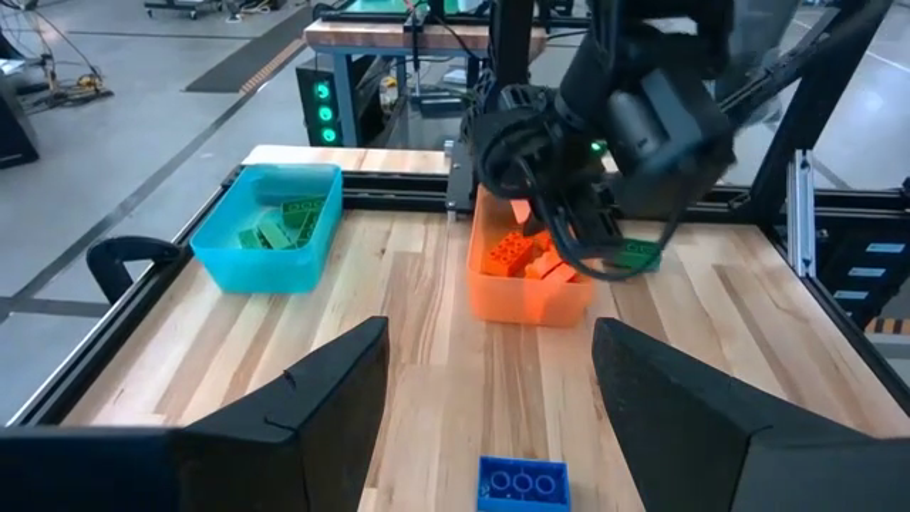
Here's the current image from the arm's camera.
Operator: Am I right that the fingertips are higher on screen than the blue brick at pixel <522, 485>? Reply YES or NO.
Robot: YES
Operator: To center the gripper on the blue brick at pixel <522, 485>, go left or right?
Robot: right
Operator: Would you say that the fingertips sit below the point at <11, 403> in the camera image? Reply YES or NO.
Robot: NO
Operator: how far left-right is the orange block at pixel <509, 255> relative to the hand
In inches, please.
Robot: right by 1.8 in
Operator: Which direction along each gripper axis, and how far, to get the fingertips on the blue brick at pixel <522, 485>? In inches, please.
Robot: right by 1.4 in, down by 8.2 in, forward by 6.2 in
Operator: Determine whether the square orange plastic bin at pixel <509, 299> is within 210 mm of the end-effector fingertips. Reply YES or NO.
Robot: NO
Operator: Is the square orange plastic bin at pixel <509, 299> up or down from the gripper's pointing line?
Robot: down
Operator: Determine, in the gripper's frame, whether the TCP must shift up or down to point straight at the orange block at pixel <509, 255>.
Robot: down
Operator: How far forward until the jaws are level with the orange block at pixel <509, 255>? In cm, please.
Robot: 39.2 cm
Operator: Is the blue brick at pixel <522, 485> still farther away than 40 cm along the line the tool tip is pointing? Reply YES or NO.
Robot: NO
